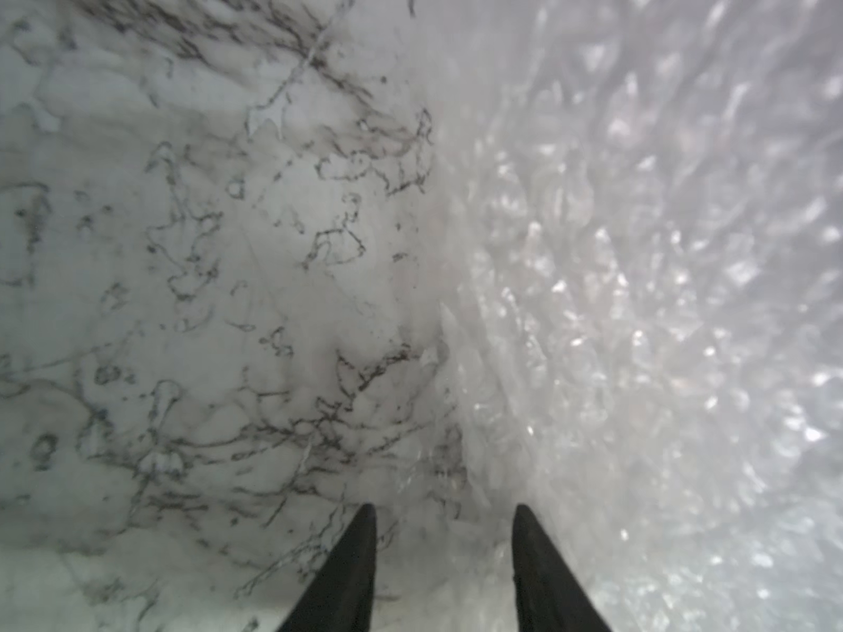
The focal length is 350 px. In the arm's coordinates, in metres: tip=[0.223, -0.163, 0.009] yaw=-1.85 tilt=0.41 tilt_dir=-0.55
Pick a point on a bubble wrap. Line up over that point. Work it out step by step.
Bubble wrap: pixel (765, 516)
Where the gripper would land: (432, 508)
Error right in the image ~ 0.097 m
Error up in the image ~ -0.004 m
Image right, in the arm's axes = (cos(yaw), sin(yaw)) = (cos(-1.85), sin(-1.85)) = (-0.276, -0.961)
Image up, in the arm's axes = (-sin(yaw), cos(yaw)) = (0.961, -0.276)
Move = error right * image right + error up * image up = 0.097 * (-0.276, -0.961) + (-0.004) * (0.961, -0.276) = (-0.031, -0.092) m
New position = tip + move = (0.223, -0.163) + (-0.031, -0.092) = (0.192, -0.255) m
Distance to move = sqrt((-0.031)**2 + (-0.092)**2) = 0.097 m
Lined up before moving (within 0.02 m)? 0.097 >= 0.02, so no
